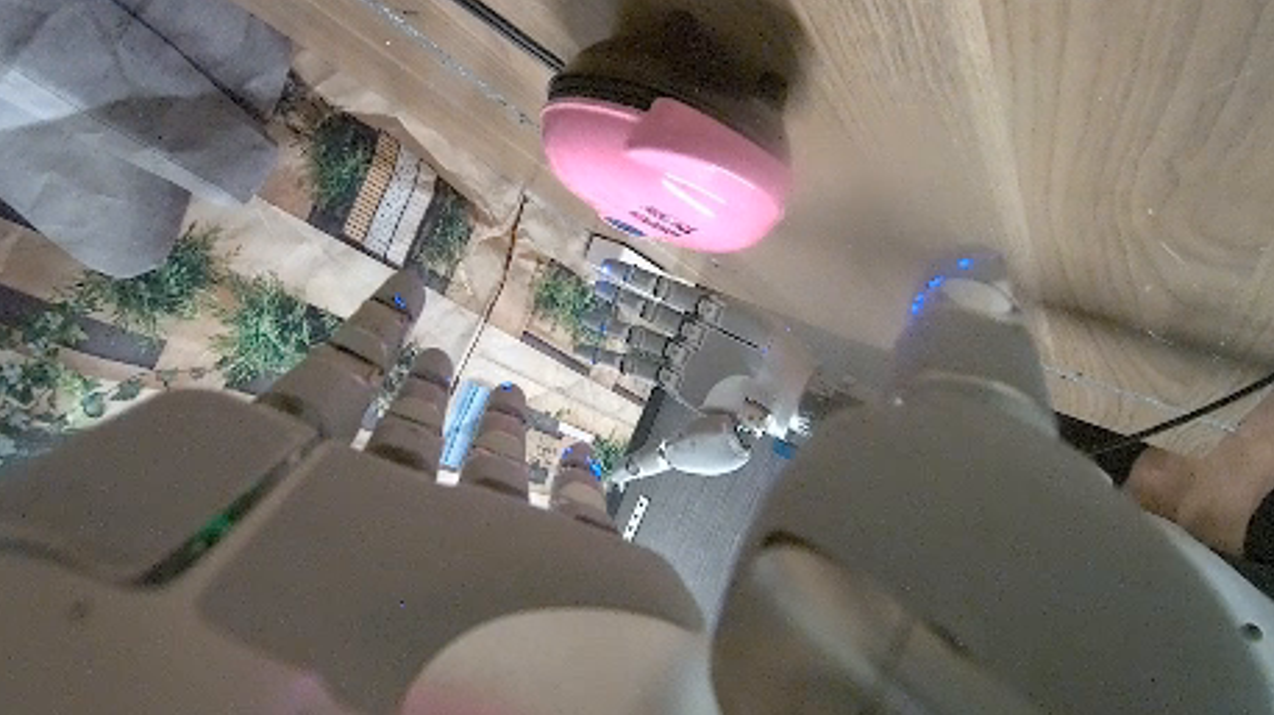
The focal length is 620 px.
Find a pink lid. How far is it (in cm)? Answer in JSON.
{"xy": [685, 185], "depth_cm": 24.0}
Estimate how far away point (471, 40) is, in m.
0.394
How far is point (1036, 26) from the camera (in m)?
0.180
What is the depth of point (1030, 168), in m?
0.250
